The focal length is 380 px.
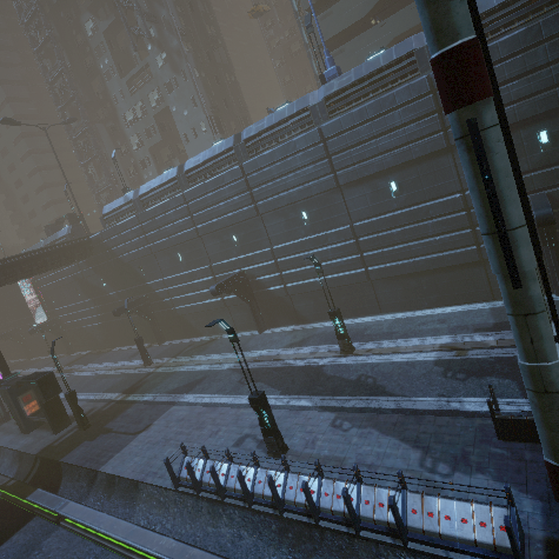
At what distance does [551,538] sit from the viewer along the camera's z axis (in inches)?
344

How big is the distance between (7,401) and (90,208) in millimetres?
52465

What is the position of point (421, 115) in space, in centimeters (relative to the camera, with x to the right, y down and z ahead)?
(701, -818, 1901)

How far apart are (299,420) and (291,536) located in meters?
4.95

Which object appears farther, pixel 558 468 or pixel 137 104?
pixel 137 104

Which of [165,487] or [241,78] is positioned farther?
[241,78]

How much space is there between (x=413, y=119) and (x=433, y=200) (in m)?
4.29

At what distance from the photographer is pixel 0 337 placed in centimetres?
4898

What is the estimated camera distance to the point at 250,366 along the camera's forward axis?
23020mm

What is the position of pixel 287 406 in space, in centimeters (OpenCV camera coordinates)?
(29, 566, 1723)

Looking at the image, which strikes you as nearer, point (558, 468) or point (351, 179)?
point (558, 468)

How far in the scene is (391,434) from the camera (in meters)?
13.4

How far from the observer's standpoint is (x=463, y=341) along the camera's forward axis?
17.8 metres

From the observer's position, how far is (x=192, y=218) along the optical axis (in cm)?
2873

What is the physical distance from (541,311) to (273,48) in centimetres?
6472

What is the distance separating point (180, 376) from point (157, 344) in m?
11.5

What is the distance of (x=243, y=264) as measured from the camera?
27702 millimetres

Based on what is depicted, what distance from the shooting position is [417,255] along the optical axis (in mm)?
21560

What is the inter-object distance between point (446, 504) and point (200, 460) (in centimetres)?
847

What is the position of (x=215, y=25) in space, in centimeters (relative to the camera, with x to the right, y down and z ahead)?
(-825, -3261, 4637)

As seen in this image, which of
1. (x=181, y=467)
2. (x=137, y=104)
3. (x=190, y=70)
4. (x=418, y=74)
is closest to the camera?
(x=181, y=467)

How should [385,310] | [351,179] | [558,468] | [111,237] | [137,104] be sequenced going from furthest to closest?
[137,104]
[111,237]
[385,310]
[351,179]
[558,468]

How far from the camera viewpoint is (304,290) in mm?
25893
